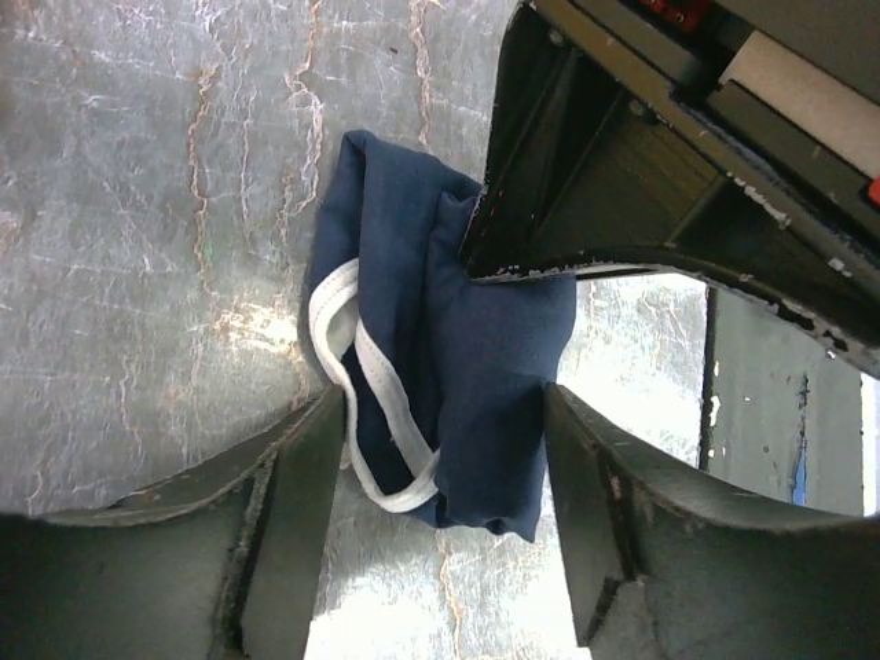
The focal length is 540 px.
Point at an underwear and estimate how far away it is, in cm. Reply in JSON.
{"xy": [475, 345], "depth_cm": 14.7}
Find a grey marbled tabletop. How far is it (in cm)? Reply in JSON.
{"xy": [167, 206], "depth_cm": 13.9}
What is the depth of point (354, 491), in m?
0.153
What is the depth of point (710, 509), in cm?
6.7
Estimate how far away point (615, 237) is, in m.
0.109
